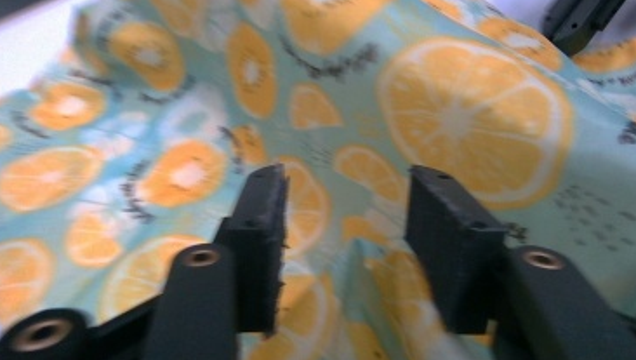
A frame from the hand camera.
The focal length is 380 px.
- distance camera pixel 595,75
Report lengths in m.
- 0.215 meters.
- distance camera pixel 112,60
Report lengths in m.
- 0.247 meters.
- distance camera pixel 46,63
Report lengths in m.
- 0.304 meters.
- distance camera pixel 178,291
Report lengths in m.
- 0.061 meters.
